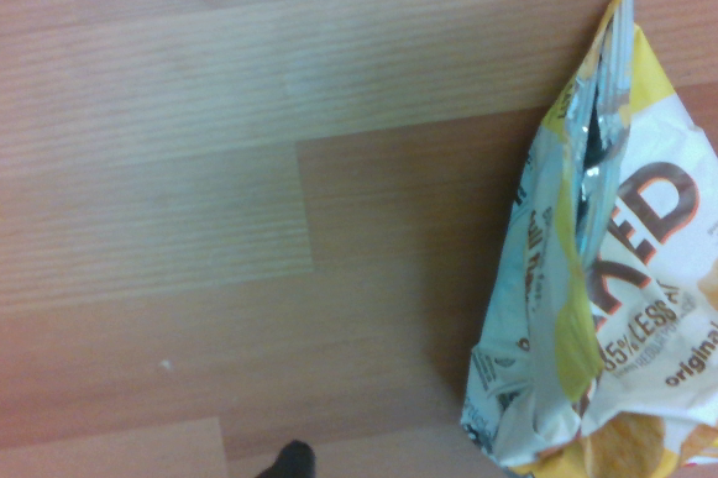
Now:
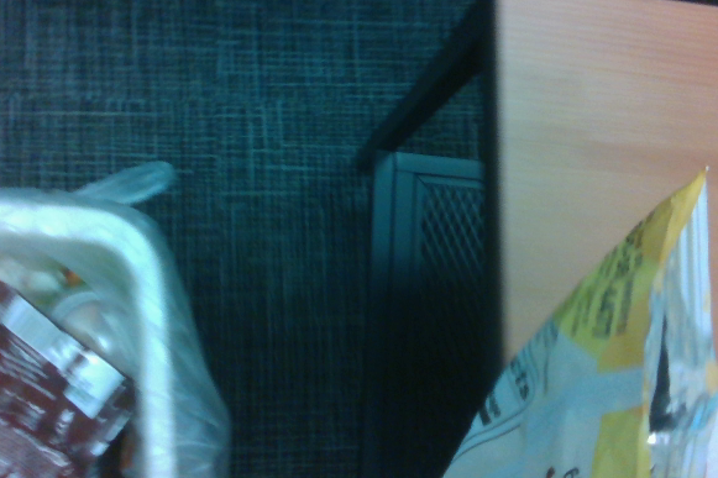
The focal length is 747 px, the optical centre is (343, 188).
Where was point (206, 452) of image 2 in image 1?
out of view
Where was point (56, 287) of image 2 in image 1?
out of view
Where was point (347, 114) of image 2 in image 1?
out of view
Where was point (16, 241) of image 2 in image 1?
out of view
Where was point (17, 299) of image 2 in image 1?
out of view
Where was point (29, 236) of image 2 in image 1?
out of view
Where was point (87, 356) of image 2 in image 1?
out of view
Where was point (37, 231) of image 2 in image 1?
out of view
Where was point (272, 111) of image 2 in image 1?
out of view
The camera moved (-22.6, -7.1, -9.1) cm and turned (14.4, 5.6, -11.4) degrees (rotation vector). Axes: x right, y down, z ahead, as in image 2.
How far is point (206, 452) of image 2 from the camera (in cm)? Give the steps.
In image 1: out of view, so can't triangulate
Depth by eye: about 40.7 cm
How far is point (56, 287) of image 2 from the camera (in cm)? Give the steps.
In image 1: out of view, so can't triangulate
Depth by eye: about 43.8 cm
